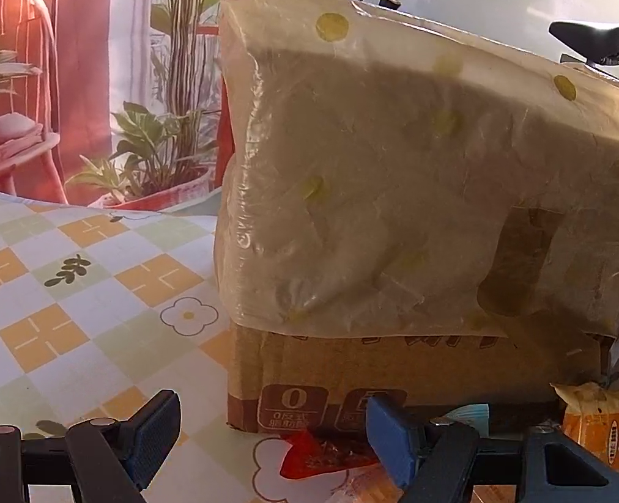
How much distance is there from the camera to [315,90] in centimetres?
14.6

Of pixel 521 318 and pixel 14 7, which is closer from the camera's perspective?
pixel 521 318

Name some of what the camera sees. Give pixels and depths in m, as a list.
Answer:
- red packet [323, 456]: 0.250 m
- wrapped cardboard box [433, 220]: 0.176 m
- desk [22, 318]: 0.301 m

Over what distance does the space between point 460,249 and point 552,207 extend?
45 millimetres

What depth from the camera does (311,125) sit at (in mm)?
153

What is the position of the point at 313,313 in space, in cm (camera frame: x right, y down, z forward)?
(0.2, 2.7, 19.7)

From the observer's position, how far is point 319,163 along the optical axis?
16.1cm

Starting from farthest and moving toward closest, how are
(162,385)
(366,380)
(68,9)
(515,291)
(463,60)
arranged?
1. (68,9)
2. (162,385)
3. (366,380)
4. (515,291)
5. (463,60)

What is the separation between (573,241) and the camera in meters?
0.185

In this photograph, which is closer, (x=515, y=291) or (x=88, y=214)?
(x=515, y=291)

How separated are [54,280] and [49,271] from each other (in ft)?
0.050

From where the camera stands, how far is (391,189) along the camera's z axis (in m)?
0.168

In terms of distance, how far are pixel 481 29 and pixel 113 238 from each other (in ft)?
3.895

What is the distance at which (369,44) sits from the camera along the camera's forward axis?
0.457 feet

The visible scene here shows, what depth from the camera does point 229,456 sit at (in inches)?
9.55

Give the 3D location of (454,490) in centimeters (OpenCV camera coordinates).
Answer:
(2.6, 4.1, 7.0)

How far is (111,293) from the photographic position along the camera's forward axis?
0.340m

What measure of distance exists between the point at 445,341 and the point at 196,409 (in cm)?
15.6
